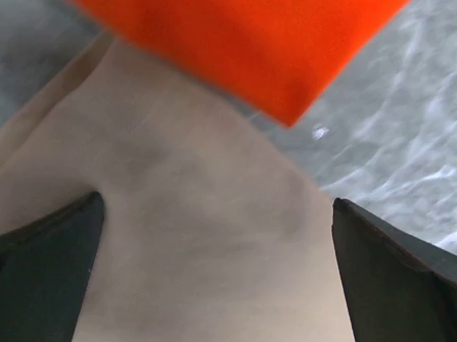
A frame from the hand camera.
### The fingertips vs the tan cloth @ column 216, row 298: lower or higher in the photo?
Higher.

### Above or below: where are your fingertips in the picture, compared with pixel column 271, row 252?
Above.

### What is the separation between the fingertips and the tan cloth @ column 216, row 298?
~0.067m.

